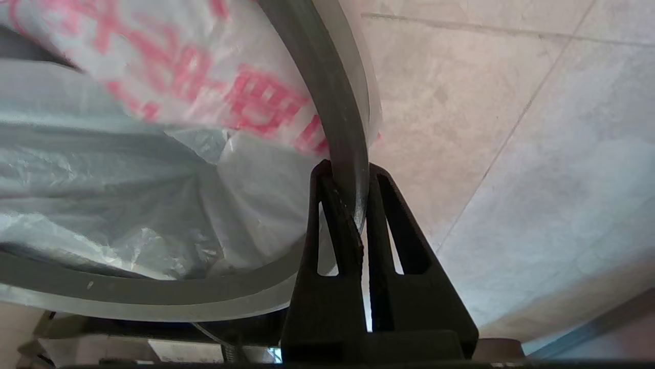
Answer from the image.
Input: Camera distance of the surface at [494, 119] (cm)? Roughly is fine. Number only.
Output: 44
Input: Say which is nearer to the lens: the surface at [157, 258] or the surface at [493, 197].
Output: surface at [157, 258]
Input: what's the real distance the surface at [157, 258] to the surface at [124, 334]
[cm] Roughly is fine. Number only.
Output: 24
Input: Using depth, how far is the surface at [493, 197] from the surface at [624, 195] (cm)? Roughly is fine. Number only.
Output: 21
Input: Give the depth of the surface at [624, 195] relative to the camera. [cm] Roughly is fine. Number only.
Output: 54
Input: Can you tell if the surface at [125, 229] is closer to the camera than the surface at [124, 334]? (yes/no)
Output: yes
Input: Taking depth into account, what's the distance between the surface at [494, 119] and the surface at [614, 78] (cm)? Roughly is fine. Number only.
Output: 13
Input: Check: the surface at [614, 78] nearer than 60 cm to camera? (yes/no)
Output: yes
